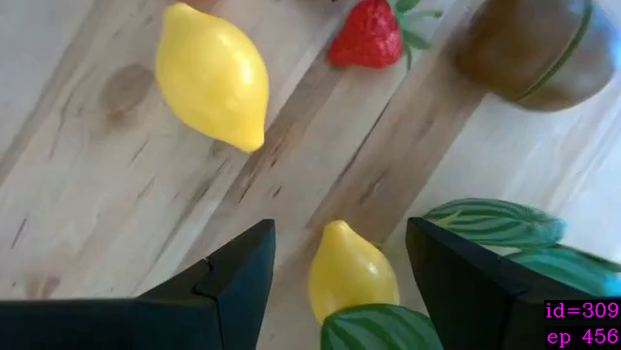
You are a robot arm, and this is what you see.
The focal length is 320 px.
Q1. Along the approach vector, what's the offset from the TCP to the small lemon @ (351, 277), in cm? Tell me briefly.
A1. About 1.8cm along the axis.

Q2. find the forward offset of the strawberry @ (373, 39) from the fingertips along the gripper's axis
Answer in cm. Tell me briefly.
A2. 5.0cm ahead.

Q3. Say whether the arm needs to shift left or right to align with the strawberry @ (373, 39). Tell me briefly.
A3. Right for the strawberry @ (373, 39).

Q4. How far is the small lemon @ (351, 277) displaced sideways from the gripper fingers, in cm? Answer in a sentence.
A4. It's 0.5cm to the right.

